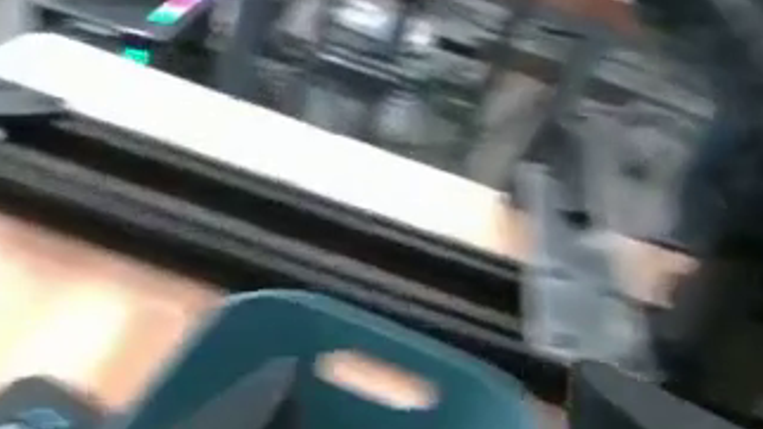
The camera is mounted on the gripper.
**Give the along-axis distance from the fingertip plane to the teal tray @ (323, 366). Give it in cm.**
Approx. 12.0 cm

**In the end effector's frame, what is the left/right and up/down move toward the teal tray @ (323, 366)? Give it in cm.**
Left by 2.7 cm, down by 5.7 cm

